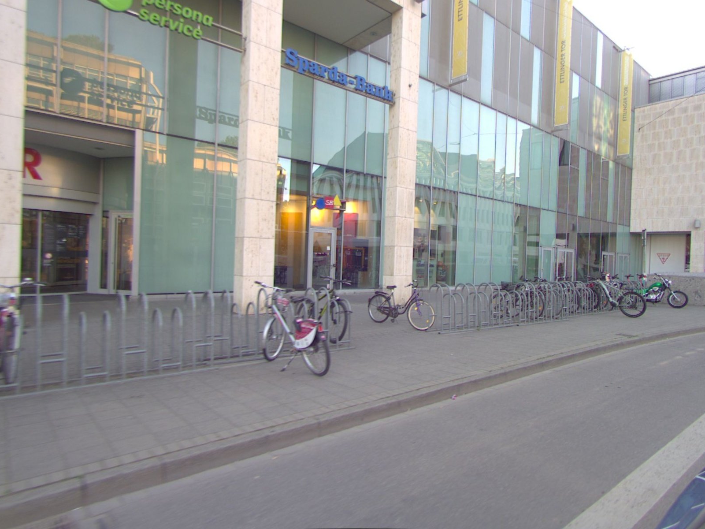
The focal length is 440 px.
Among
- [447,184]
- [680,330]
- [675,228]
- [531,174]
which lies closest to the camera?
[680,330]

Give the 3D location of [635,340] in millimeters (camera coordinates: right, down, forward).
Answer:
(5543, 1426, 8507)

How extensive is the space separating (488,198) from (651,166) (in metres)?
20.8

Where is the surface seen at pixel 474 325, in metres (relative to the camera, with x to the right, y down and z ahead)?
(2.79, 1.34, 9.96)

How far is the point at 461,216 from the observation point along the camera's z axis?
21.1 m

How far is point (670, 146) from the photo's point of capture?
1306 inches

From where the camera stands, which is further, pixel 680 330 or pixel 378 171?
pixel 378 171

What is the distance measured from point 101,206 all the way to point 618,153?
113 ft

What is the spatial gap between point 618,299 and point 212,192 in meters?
12.7

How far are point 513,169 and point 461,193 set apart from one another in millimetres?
4812

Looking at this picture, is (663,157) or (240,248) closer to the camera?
(240,248)

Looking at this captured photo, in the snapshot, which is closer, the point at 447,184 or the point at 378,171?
the point at 378,171

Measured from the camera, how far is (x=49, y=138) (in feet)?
38.6

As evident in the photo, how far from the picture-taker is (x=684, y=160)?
32.5 meters

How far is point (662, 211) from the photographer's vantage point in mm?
33543

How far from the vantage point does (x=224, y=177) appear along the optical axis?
13.6 metres

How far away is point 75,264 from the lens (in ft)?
55.0

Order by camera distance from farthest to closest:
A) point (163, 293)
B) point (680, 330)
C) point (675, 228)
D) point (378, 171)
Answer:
point (675, 228)
point (378, 171)
point (163, 293)
point (680, 330)

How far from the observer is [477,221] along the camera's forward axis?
2185 centimetres

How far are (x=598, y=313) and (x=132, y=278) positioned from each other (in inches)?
529

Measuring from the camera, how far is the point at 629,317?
1196 centimetres

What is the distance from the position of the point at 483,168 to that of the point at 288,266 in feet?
36.2

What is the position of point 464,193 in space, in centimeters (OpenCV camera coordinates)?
(548, -330, 2118)
